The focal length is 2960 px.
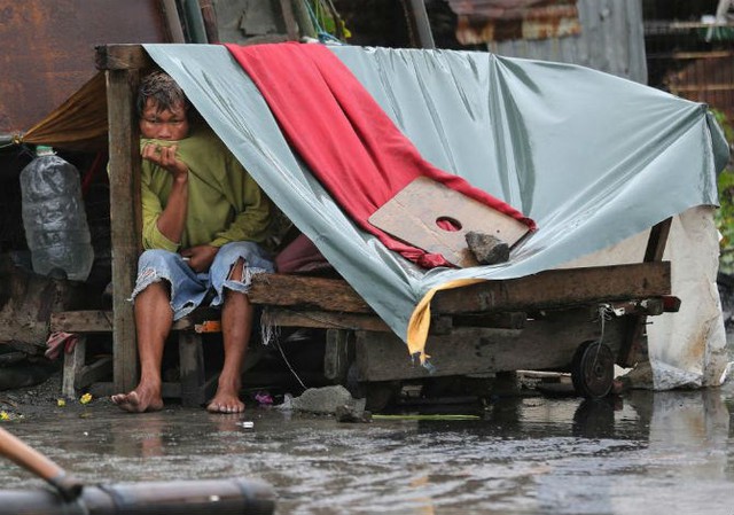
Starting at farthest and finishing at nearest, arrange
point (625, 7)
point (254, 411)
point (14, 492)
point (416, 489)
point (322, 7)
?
1. point (625, 7)
2. point (322, 7)
3. point (254, 411)
4. point (416, 489)
5. point (14, 492)

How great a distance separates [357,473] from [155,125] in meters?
4.55

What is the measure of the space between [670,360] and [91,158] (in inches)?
139

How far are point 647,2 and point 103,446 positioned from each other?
19.1 metres

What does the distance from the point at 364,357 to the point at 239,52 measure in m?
2.02

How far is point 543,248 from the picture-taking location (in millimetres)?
13977

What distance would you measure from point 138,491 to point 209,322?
785 centimetres

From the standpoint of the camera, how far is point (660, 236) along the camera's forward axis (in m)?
16.0

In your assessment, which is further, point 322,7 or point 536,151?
point 322,7

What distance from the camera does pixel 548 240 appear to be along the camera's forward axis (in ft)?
46.7

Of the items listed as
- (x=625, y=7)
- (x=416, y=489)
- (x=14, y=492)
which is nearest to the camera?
(x=14, y=492)

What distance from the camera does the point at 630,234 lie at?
14.6 meters

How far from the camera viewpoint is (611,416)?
14.2 metres

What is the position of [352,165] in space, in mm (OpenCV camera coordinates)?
(-70, -446, 14391)

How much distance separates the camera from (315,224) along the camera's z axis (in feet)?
44.2

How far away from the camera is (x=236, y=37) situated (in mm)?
19875

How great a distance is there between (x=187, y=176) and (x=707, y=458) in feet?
13.0

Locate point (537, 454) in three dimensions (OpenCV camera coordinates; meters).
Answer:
(0.65, 0.75, 11.23)

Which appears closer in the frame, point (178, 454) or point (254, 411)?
point (178, 454)

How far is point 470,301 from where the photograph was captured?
43.1 feet

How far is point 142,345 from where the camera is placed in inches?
556

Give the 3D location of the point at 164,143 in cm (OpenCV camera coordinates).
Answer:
(-98, -55, 1430)

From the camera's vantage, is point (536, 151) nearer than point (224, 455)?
No
